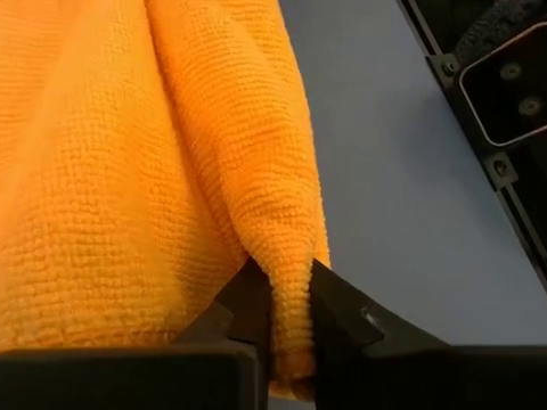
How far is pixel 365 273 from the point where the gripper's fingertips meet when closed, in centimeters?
4.1

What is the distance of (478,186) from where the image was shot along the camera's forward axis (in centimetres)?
18.8

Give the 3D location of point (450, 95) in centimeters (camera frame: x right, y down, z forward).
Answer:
(9.1, -5.6, 19.5)

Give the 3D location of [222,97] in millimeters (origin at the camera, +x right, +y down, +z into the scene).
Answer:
(-14, -30, 103)

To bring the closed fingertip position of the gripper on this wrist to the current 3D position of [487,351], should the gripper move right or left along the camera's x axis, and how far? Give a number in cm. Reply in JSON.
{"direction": "right", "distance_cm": 1.8}

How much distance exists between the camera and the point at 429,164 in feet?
0.57

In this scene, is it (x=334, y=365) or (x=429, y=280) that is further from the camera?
(x=429, y=280)

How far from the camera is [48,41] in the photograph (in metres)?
0.11

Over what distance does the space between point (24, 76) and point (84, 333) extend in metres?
0.08

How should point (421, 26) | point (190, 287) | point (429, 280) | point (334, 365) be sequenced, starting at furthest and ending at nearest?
point (421, 26) > point (429, 280) > point (190, 287) > point (334, 365)

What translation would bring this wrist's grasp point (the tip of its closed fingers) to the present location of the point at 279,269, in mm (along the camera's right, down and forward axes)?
(-1, -5, -23)

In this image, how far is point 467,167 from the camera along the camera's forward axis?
0.19m

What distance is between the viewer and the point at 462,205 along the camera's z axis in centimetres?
17.7

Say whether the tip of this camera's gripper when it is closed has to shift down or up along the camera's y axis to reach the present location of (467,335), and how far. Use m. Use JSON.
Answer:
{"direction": "down", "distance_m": 0.032}

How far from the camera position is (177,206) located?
97mm

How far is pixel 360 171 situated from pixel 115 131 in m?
0.10

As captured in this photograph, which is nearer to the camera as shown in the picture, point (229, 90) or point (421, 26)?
point (229, 90)

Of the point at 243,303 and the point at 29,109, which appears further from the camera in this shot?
the point at 29,109

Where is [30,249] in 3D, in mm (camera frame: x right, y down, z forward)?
(-51, 9, 73)

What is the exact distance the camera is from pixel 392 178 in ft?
0.53

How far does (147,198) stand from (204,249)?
0.066ft

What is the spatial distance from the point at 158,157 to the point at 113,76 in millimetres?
25

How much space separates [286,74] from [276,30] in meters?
0.02

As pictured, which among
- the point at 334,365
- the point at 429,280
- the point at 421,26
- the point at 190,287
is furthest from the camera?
the point at 421,26

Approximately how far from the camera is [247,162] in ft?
0.32

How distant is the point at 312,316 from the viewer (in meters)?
0.08

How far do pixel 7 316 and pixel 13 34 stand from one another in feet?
0.27
